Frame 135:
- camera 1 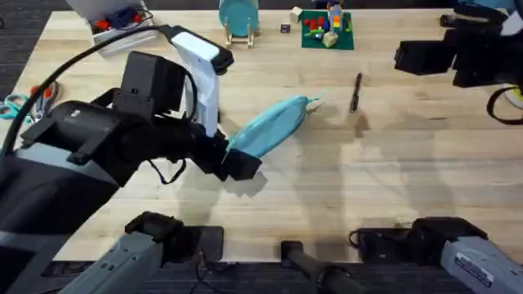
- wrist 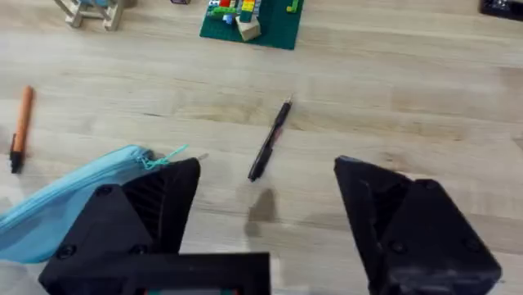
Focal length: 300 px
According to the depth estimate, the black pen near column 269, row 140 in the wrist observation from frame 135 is 44 centimeters from the camera.
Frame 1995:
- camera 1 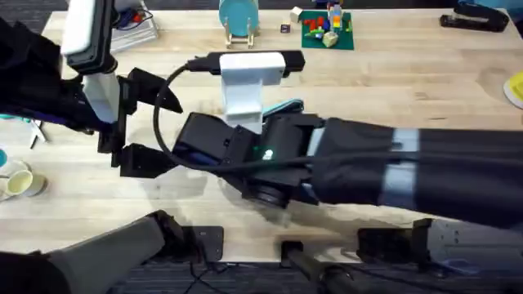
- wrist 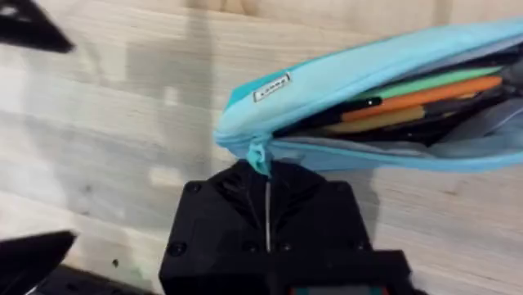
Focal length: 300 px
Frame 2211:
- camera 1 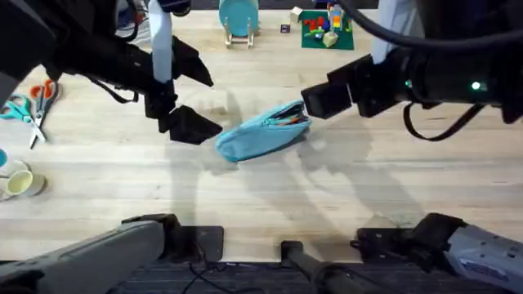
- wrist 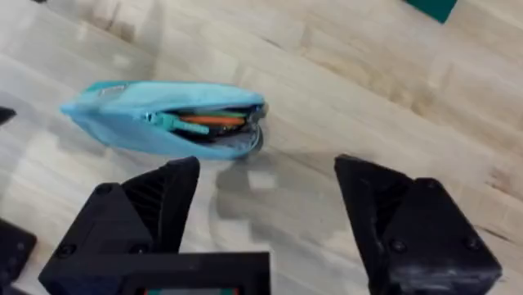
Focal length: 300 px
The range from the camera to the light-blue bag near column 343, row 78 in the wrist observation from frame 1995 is 20 centimeters.
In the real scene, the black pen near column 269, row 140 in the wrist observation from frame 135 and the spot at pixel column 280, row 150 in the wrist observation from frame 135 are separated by 2 centimeters, point to point.
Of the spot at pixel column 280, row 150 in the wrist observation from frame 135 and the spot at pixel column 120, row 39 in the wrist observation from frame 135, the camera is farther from the spot at pixel column 120, row 39 in the wrist observation from frame 135.
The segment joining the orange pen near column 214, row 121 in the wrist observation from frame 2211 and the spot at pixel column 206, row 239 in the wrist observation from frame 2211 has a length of 16 centimeters.
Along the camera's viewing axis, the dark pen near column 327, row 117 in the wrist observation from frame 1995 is 23 centimeters out.
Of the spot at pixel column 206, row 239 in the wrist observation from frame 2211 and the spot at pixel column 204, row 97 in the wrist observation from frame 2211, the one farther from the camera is the spot at pixel column 206, row 239 in the wrist observation from frame 2211.
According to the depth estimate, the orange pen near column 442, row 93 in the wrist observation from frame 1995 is 22 centimeters from the camera.
